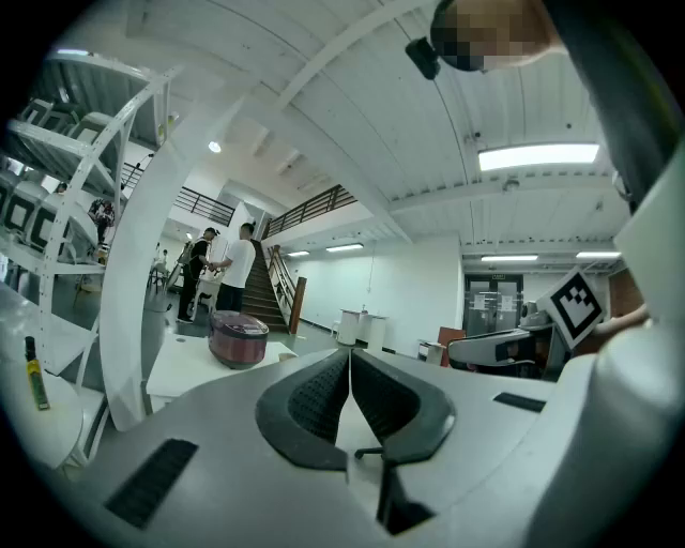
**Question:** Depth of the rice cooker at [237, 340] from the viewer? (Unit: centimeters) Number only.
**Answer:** 58

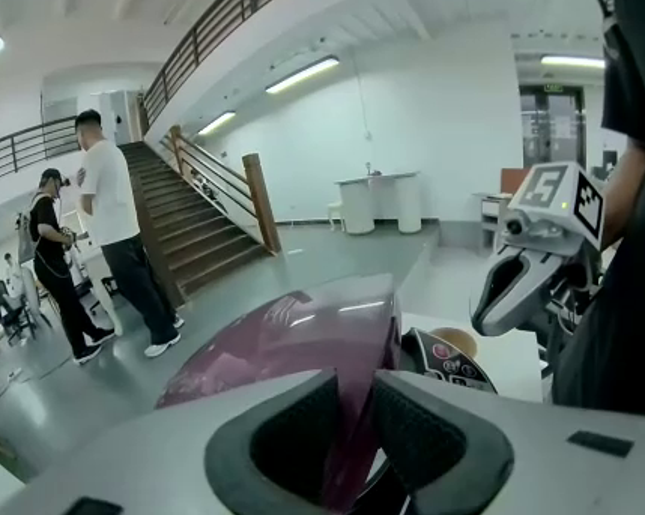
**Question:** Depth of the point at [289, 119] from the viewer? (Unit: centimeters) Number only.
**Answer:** 350

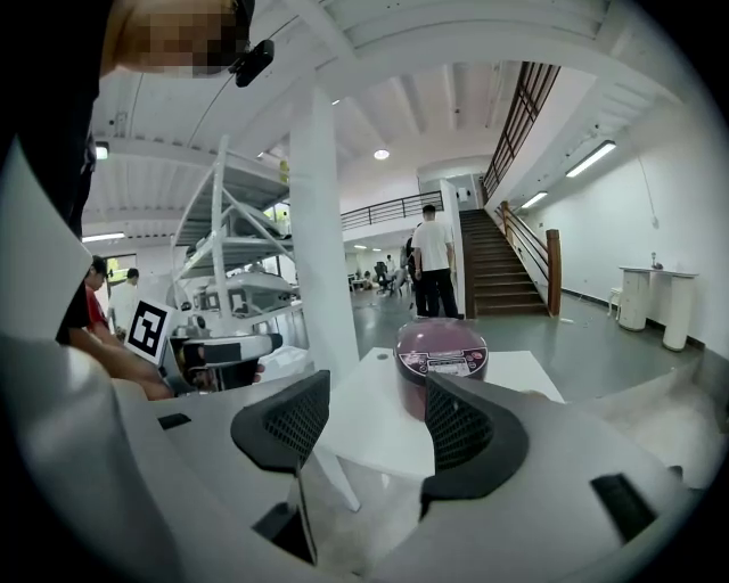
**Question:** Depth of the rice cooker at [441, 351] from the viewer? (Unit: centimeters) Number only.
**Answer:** 39

